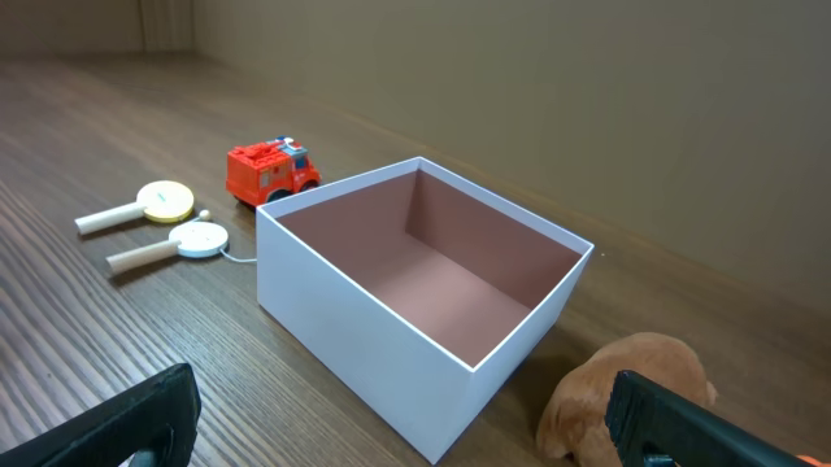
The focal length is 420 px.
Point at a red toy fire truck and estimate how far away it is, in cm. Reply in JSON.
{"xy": [273, 173], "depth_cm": 42.4}
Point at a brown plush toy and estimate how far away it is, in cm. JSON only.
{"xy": [573, 432], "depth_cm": 26.5}
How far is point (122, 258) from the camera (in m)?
0.341
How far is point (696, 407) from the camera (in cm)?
7.3
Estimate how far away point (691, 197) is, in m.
0.534
